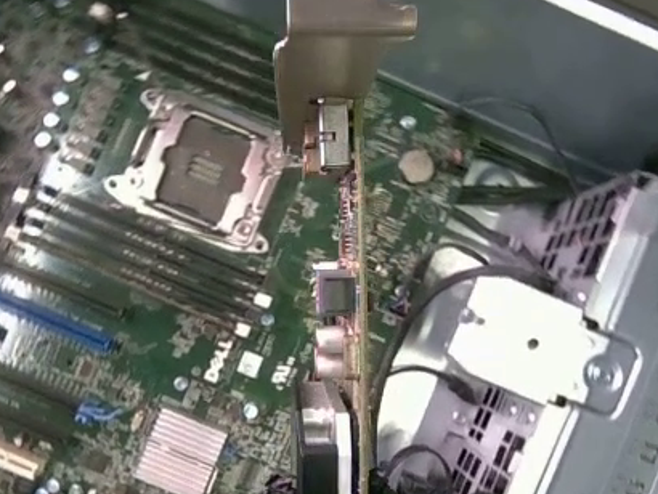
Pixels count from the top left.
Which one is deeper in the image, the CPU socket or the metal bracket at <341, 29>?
The CPU socket
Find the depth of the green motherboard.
37.2 cm
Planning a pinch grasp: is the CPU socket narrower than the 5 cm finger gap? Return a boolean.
False
